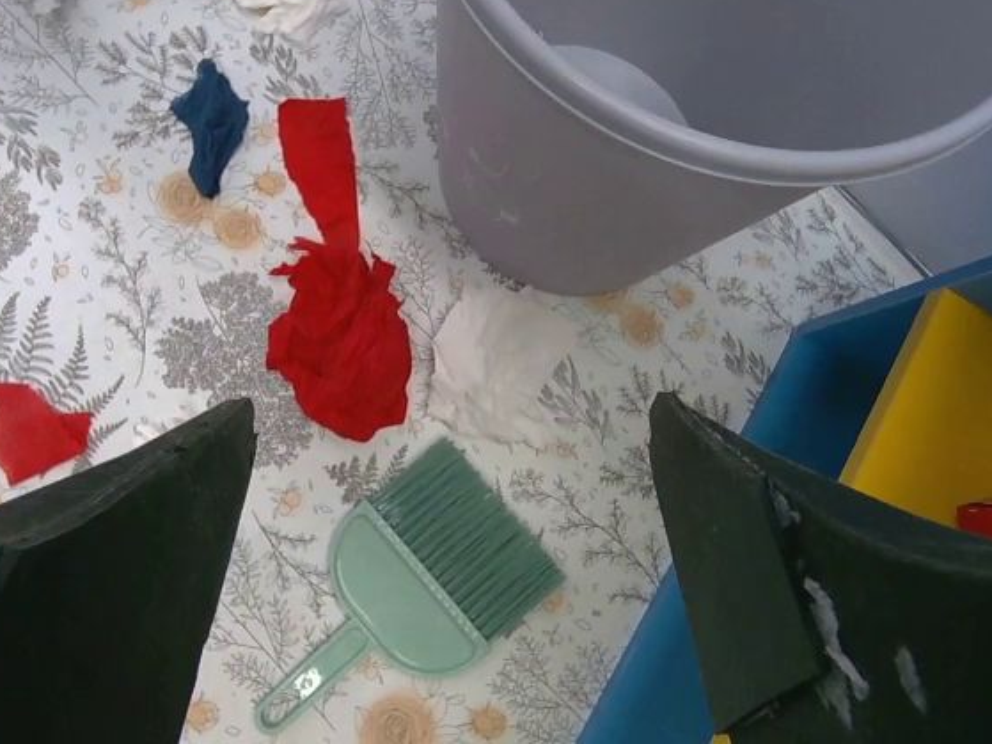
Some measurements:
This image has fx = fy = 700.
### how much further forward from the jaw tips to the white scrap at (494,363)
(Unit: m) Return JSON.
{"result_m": 0.194}

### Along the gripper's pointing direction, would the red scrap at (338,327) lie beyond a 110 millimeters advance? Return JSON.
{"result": true}

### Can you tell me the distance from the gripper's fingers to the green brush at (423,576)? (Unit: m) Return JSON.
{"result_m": 0.316}

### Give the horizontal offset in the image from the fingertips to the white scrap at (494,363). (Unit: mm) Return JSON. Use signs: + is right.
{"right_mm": 24}

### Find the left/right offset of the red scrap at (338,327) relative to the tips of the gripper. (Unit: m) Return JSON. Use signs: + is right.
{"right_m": -0.075}

